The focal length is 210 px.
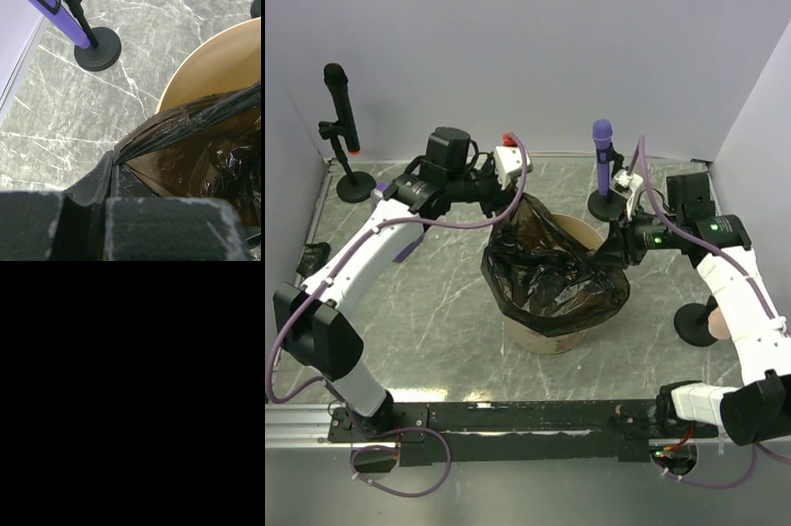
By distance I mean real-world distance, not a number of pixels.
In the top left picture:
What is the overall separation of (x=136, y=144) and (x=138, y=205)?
8.9 centimetres

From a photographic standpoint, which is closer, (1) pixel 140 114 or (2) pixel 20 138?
(1) pixel 140 114

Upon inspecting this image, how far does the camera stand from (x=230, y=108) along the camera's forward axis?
130 mm

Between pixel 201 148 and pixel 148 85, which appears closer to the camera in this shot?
pixel 201 148

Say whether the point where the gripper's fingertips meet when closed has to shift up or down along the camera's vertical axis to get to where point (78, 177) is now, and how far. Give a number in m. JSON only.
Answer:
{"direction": "down", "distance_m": 0.079}

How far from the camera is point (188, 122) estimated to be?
12.7 centimetres

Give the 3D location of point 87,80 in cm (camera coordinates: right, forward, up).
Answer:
(-10.0, 49.4, 11.6)

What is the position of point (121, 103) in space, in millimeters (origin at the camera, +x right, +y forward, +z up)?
(-20, 465, 60)

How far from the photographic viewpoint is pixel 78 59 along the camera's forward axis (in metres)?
0.500

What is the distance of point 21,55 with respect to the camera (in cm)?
55.2

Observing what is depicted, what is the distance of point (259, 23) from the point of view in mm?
198

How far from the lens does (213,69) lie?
22.8 centimetres

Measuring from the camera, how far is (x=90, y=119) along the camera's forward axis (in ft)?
1.534

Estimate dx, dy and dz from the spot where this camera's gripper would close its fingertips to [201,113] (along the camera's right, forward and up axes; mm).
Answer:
(54, -19, 29)

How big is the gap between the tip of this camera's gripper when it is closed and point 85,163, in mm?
310

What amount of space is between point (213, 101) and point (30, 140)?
445 mm

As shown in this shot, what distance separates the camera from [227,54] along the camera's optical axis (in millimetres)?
219

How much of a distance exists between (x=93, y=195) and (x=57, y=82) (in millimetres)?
481

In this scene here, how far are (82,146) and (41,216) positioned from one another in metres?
0.433

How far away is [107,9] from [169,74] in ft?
0.819

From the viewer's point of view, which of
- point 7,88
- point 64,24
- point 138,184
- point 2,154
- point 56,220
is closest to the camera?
point 56,220

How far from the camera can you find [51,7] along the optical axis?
1.065 ft

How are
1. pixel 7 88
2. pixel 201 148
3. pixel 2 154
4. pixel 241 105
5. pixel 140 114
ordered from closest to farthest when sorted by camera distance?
pixel 241 105
pixel 201 148
pixel 140 114
pixel 2 154
pixel 7 88

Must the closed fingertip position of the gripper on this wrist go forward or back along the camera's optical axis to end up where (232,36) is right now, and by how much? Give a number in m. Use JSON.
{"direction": "forward", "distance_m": 0.056}

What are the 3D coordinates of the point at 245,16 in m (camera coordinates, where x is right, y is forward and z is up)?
(0.251, 0.470, 0.250)

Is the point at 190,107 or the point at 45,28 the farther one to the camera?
the point at 45,28

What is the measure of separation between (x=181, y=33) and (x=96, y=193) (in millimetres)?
492
